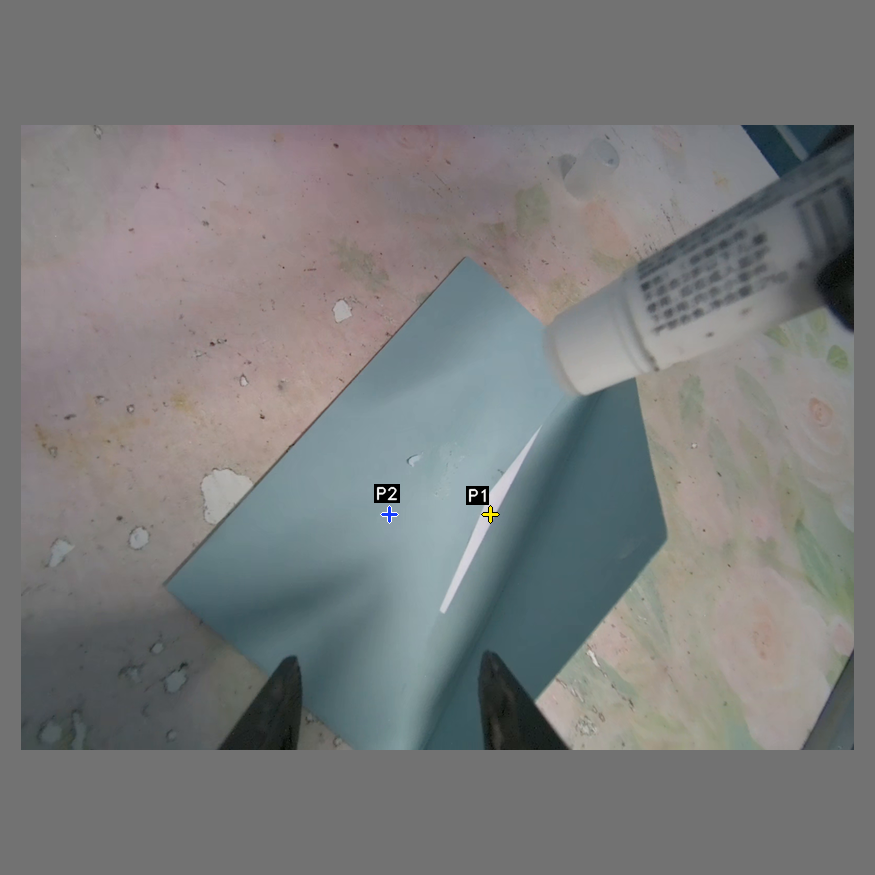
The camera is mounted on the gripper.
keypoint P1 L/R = right
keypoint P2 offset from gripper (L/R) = right by 2 mm
